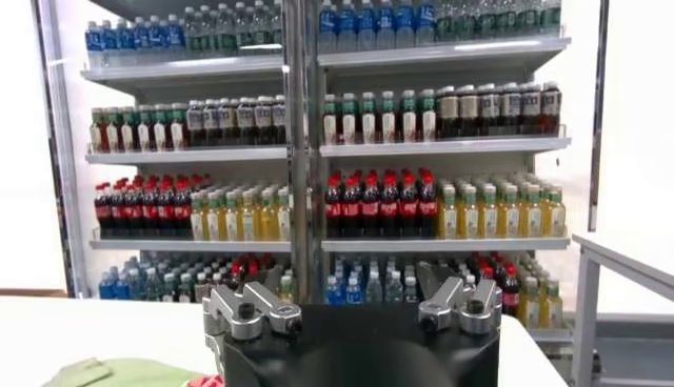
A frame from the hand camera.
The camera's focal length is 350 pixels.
(1) Find the depth of the spot at (358, 89).
Solution: 1.54 metres
(2) From where the camera stands, is the spot at (507, 102) or the spot at (75, 210) closer?
Solution: The spot at (507, 102)
(3) Looking at this photo, is the spot at (303, 179) farther from the camera than the spot at (78, 242)? True or false?
Solution: False
(4) Is the spot at (380, 276) less than 3 metres out from the lens? True or false?
Solution: True
(5) So how far is the spot at (507, 102) from the spot at (75, 210)?
Solution: 2.35 metres
(6) Let me know the depth of the spot at (479, 182).
Solution: 1.33 metres
(7) The spot at (78, 242) to the spot at (479, 182), how far?
Solution: 2.25 metres
(8) Next, the distance between the spot at (358, 89) and the spot at (303, 179).
Solution: 0.57 metres
